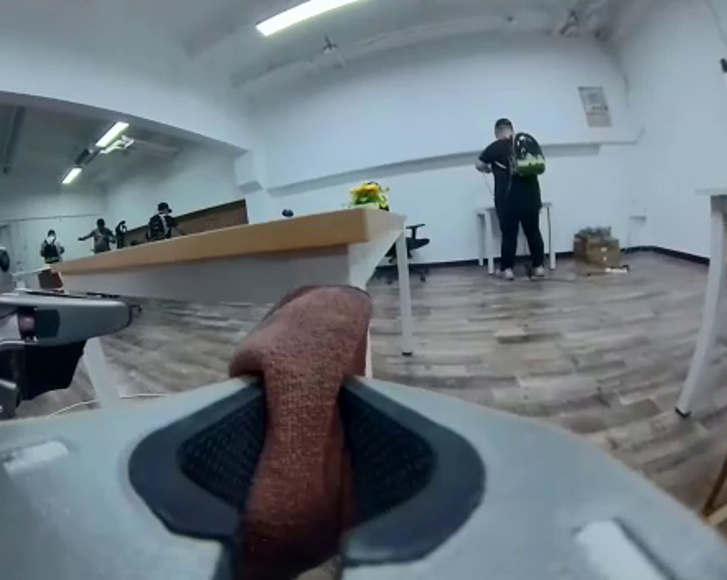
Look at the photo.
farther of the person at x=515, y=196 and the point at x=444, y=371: The person at x=515, y=196.
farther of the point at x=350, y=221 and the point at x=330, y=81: The point at x=330, y=81.
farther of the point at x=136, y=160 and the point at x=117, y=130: The point at x=136, y=160.
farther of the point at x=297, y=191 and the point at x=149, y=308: The point at x=297, y=191.
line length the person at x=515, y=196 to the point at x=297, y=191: 2.8 meters.
